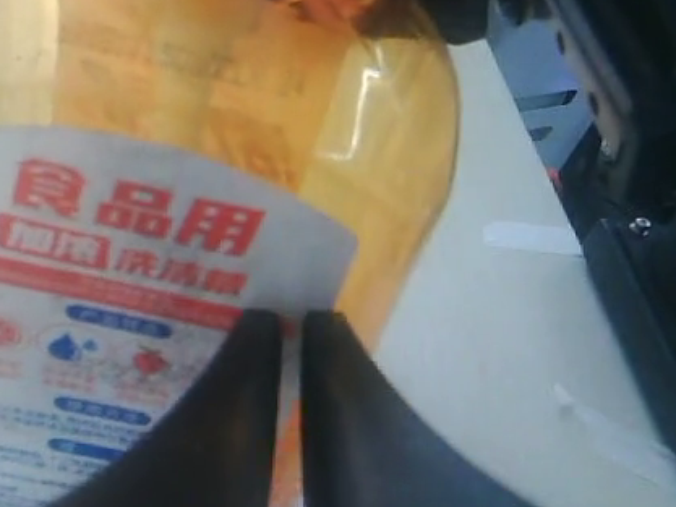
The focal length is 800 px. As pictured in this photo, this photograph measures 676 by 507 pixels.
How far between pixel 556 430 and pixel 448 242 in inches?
4.07

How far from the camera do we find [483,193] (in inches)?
16.81

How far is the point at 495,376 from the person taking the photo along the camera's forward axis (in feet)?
1.117

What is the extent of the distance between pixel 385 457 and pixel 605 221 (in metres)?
0.334

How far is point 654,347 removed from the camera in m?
0.349

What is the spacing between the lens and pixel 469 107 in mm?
483

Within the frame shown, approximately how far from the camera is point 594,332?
0.372 metres

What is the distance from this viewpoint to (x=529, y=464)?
1.035 feet

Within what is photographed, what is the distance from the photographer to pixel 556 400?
0.340 meters

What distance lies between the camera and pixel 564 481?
314 mm

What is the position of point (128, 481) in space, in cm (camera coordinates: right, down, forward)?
(-2.0, 2.1, 7.7)

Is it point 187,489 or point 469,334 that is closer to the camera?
point 187,489

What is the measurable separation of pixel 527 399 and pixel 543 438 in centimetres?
1.7

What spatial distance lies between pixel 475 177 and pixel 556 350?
0.373ft

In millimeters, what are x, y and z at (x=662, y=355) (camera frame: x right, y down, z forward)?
(134, 42, 344)

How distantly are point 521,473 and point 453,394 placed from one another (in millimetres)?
38

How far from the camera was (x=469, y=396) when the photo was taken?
13.01 inches

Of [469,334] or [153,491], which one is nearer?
[153,491]

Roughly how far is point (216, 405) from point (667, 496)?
0.904 ft

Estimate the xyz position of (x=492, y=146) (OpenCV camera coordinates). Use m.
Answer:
(0.088, -0.062, 0.459)
